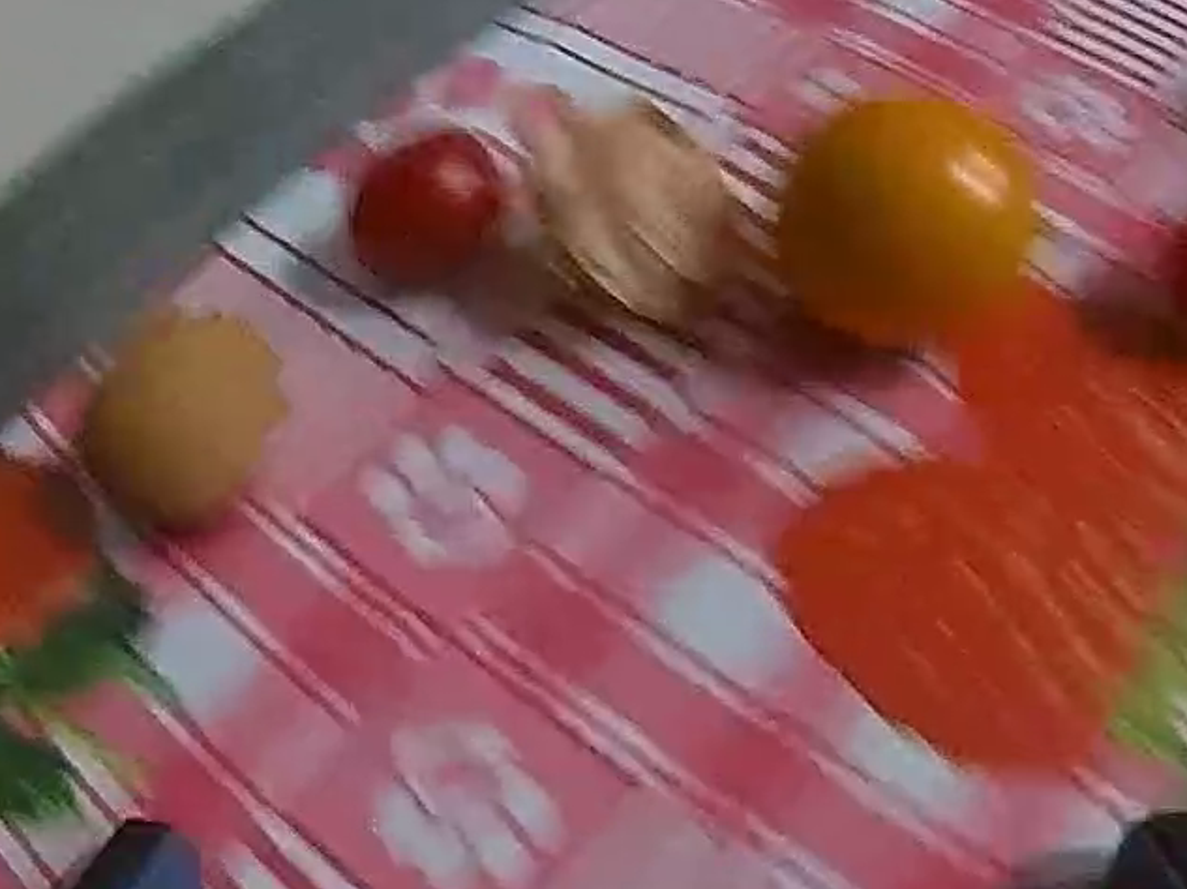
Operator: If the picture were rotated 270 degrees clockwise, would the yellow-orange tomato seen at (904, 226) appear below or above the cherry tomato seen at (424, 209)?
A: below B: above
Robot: B
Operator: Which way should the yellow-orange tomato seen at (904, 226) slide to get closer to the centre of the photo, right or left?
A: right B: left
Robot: B
